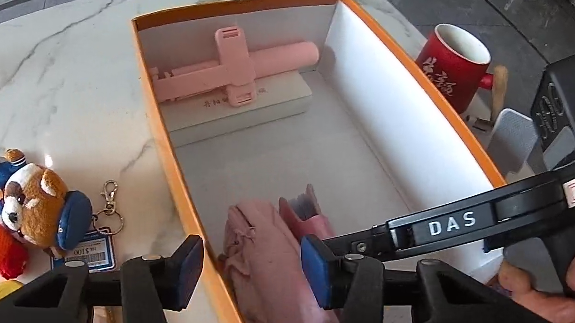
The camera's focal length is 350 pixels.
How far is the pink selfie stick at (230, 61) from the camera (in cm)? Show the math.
True span: about 7.4 cm
Endpoints: (214, 33), (252, 100)
Span in the image = sqrt((252 - 214)^2 + (100 - 33)^2) = 77 px
Depth = focal length * true span / span in the image = 350 * 7.4 / 77 = 33.6 cm
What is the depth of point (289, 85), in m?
0.357
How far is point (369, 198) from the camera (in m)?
0.329
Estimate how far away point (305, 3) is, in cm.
32.5
